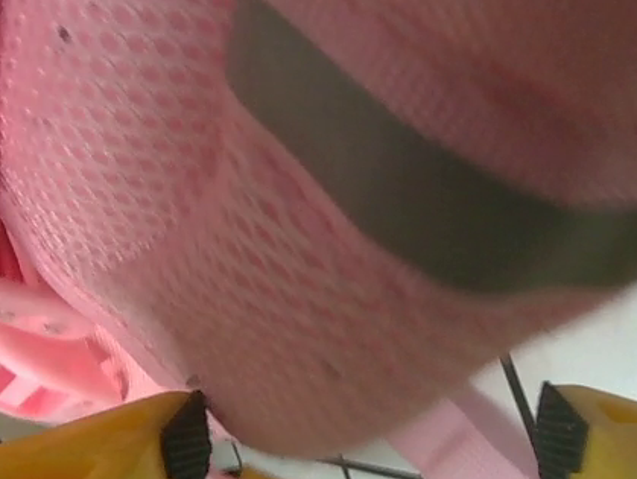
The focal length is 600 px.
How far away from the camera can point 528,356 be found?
149mm

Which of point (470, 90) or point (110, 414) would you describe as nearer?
point (470, 90)

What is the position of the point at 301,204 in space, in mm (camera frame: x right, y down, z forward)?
(-2, -4, 72)

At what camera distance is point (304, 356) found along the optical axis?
0.08 m

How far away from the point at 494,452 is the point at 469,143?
136 millimetres

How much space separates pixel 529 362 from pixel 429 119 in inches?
4.27

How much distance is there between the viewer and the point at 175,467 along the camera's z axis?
82 mm

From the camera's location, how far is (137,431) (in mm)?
79

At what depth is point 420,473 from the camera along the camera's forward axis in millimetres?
201

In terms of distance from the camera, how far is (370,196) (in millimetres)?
67

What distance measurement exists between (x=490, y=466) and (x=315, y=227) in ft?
0.43

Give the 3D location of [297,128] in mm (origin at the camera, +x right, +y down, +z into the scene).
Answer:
(-2, -13, 69)

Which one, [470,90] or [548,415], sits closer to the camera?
[470,90]

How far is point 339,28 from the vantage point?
6.0cm

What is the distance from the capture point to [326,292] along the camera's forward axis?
76 millimetres

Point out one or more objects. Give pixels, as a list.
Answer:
- student bag (511, 25)
